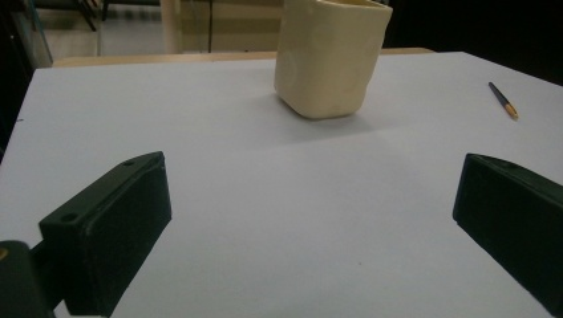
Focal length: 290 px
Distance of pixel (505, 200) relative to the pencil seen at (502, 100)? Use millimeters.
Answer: 440 millimeters
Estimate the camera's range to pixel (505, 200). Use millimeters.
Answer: 77 millimeters
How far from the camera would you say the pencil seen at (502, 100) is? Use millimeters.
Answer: 415 millimeters
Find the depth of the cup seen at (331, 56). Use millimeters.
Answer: 255 millimeters
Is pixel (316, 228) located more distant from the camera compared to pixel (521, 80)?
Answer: no
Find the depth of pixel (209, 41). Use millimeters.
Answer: 1487 millimeters
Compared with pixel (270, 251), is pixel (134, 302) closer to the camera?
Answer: yes
